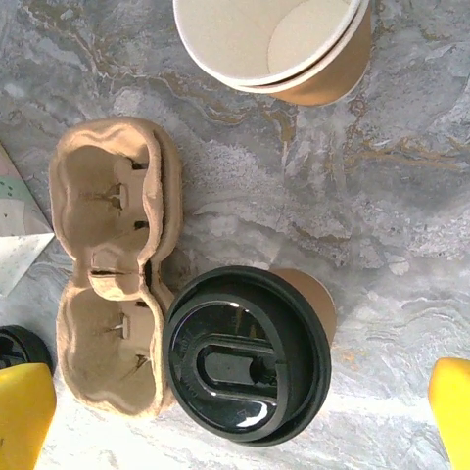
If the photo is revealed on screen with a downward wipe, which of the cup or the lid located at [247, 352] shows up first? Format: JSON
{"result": "the cup"}
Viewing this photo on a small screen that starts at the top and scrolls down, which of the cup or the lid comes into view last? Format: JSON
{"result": "the lid"}
